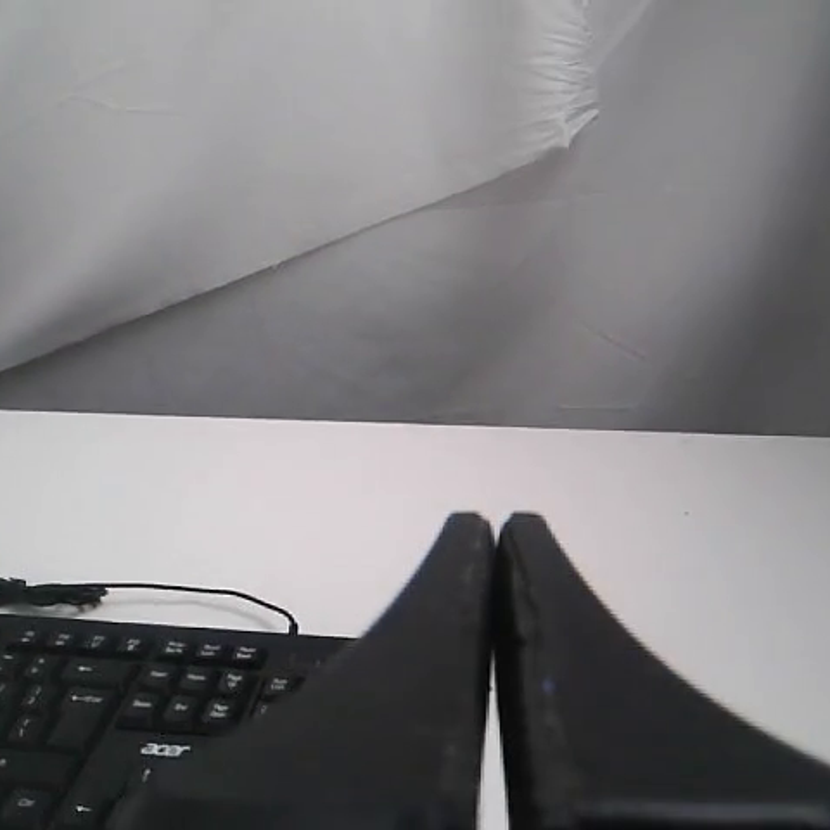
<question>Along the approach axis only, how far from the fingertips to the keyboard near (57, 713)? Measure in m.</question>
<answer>~0.236 m</answer>
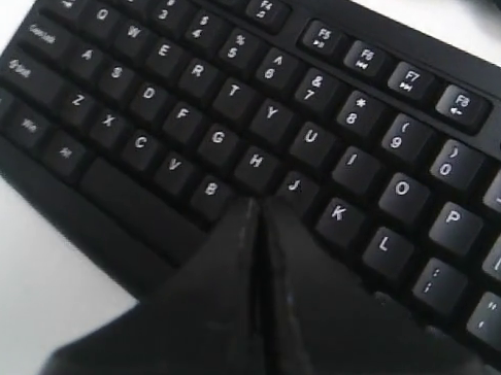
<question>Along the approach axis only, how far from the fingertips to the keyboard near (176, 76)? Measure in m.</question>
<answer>~0.110 m</answer>
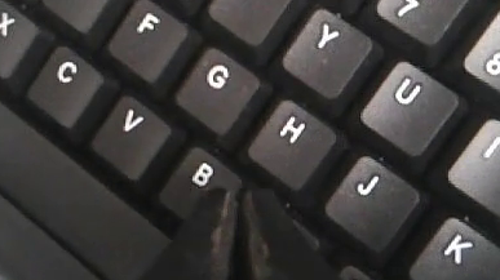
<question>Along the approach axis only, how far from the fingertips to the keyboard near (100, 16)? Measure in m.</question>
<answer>~0.035 m</answer>
